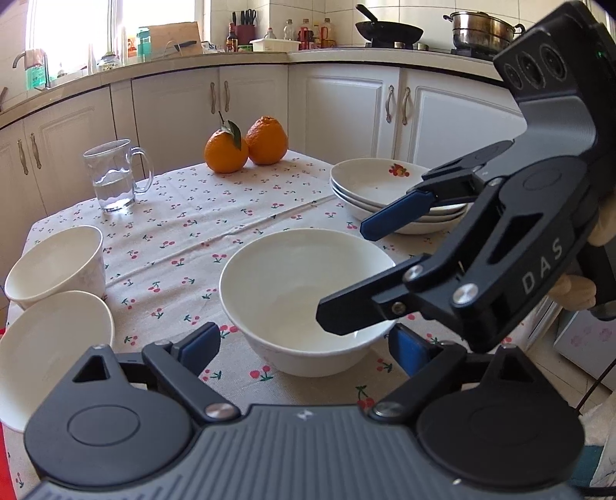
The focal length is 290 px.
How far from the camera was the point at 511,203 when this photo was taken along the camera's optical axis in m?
0.081

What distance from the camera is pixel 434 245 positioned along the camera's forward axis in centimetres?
30.1

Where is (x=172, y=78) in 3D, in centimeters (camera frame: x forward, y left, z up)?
(88.1, 52.5, 71.1)

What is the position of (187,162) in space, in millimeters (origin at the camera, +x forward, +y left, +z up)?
(1121, 510, 417)

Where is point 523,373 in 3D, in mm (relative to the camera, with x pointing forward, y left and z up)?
(65, -68, -36)

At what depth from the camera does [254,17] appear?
1236mm

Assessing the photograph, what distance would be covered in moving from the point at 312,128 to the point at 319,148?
10.5 cm

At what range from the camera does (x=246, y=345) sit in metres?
0.190

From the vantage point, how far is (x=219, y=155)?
1.472 feet

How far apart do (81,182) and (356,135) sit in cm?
112.0

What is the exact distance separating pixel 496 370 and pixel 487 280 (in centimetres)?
3.1

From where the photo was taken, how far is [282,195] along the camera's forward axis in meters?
0.400

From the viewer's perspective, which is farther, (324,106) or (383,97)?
(324,106)

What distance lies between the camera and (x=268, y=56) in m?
1.056

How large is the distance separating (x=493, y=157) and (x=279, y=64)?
1.352 m

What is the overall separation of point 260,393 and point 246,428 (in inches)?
4.77

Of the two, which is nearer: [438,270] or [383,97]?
[438,270]

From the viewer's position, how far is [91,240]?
0.214 meters

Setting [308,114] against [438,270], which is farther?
[308,114]

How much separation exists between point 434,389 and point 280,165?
19.56 inches

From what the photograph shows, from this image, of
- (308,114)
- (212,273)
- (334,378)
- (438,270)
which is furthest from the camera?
(308,114)

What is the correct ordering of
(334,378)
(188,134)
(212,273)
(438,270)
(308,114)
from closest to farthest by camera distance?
(438,270)
(334,378)
(212,273)
(188,134)
(308,114)

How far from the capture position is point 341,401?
15.8cm
